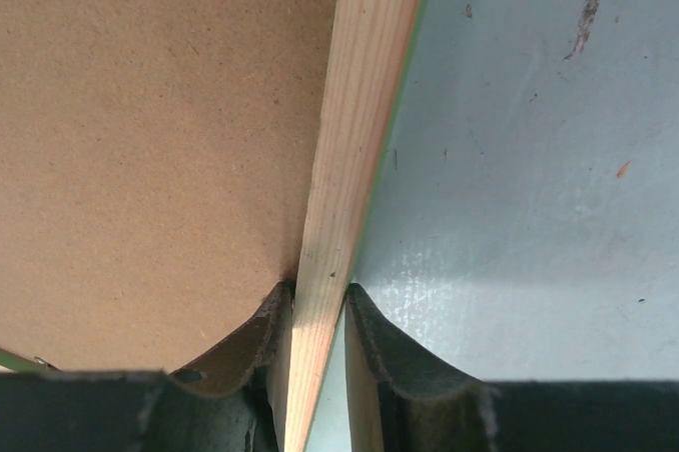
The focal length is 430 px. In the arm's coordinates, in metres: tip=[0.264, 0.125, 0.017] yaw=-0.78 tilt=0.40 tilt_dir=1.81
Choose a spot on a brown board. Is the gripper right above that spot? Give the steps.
Brown board: pixel (108, 120)
Where the gripper would land: (318, 289)
Offset right in the picture ≈ -0.069 m
Offset up in the picture ≈ 0.051 m
Picture right, in the arm's axes = (cos(yaw), sin(yaw)) = (cos(-0.78), sin(-0.78)) = (0.711, -0.703)
Picture up, in the arm's axes = (-sin(yaw), cos(yaw)) = (0.703, 0.711)
Move = offset right · picture right + offset up · picture up = -0.069 · (0.711, -0.703) + 0.051 · (0.703, 0.711) = (-0.013, 0.085) m
New position = tip + move = (0.264, 0.125) + (-0.013, 0.085) = (0.251, 0.210) m
Length of the move = √((-0.013)² + 0.085²) = 0.086 m
Lined up (within 0.02 m)? 0.086 ≥ 0.02, so no
